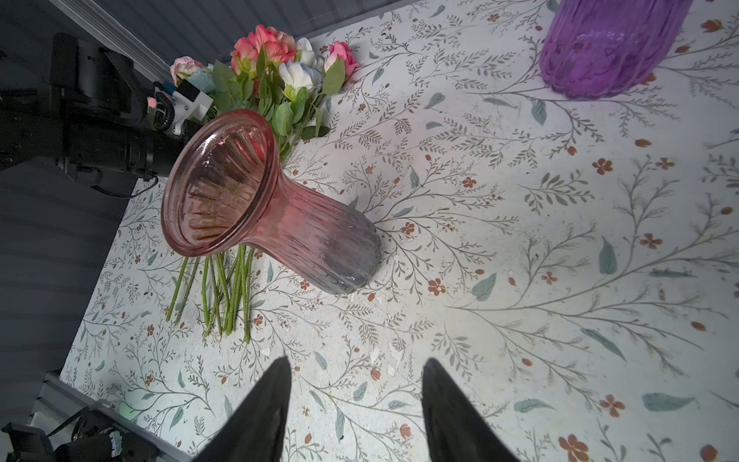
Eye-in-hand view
How far am I from the pink vase @ x=232, y=201, measured at the fingertips? Use centimetres. 17.0 cm.
Determine the displacement, expressed in the gripper frame, that brings the fingertips to the white bloom @ x=298, y=76. Use centimetres. To get to the white bloom @ x=298, y=76: 8.7 cm to the left, 10.1 cm up and 41.7 cm forward.
